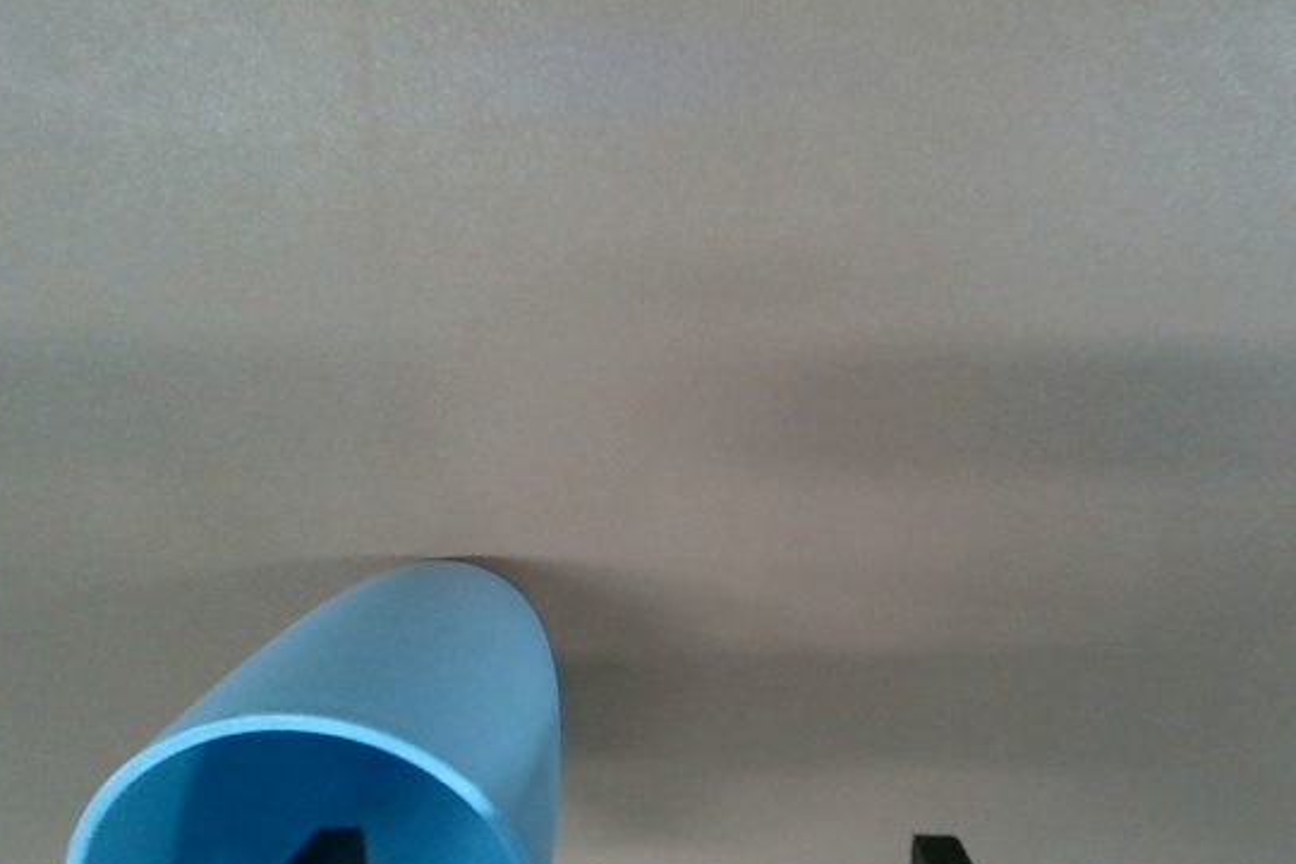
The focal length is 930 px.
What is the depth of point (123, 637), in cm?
25.0
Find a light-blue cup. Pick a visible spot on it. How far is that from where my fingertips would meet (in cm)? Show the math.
Where the fingertips would meet: at (646, 855), depth: about 16.4 cm
Light-blue cup: at (396, 716), depth: about 15.1 cm
Ahead = object depth - fingertip depth = 15.1 - 16.4 = -1.3 cm
Right of the fingertips: about -4.0 cm
Down from the fingertips: about -2.7 cm
Distance = sqrt(ahead^2 + right^2 + down^2) = sqrt((-1.3)^2 + (-4.0)^2 + (-2.7)^2) = 5.0 cm
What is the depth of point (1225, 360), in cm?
22.6
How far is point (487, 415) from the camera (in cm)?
23.1
